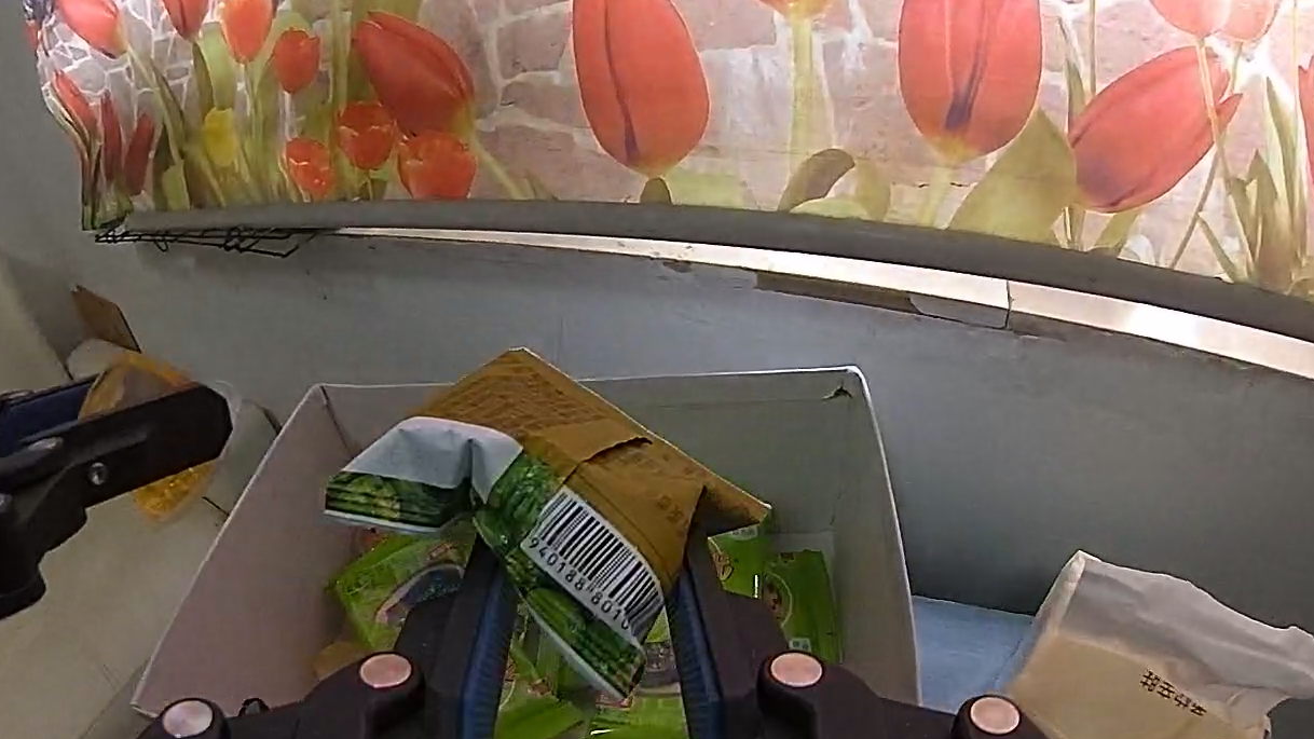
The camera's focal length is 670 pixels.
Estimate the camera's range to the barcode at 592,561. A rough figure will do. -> roughly 10 centimeters
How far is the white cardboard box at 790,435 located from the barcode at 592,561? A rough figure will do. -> roughly 24 centimeters
